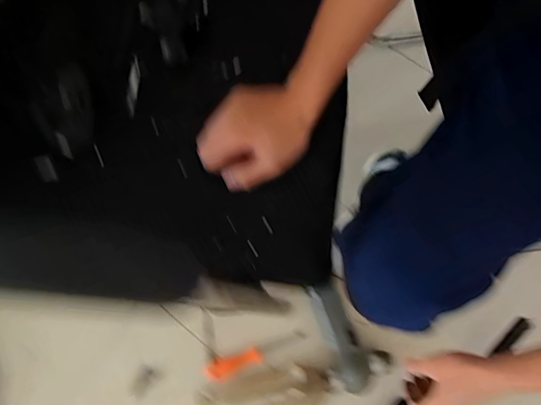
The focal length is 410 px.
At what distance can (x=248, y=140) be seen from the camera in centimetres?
39.7

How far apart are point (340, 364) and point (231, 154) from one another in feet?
1.72

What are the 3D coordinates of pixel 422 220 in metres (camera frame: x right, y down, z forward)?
(0.139, 0.016, 0.374)

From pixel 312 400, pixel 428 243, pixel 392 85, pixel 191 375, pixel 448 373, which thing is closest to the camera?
pixel 428 243

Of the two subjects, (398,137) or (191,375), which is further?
(398,137)

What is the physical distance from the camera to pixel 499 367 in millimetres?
421

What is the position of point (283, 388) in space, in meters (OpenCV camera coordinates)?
(0.024, 0.342, 0.756)

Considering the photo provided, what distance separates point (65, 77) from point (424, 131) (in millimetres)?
1069

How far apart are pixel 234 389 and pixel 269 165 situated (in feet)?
1.75

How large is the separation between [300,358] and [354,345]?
111 millimetres

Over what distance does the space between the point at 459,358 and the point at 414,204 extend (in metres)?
0.21

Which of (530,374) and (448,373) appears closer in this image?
(530,374)

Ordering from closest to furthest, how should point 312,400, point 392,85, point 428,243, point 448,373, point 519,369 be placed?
1. point 428,243
2. point 519,369
3. point 448,373
4. point 312,400
5. point 392,85

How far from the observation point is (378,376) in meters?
0.76

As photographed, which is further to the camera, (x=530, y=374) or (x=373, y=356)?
(x=373, y=356)

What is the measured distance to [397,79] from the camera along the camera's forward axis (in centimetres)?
121.3

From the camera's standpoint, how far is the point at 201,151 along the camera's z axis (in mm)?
419

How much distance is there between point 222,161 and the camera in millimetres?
411

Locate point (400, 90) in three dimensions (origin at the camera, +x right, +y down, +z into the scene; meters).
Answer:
(0.388, -0.335, 1.227)

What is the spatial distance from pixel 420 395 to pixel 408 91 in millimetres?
934

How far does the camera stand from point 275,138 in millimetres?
397

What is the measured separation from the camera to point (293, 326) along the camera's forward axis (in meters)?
0.82

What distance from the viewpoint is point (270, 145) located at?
0.40m
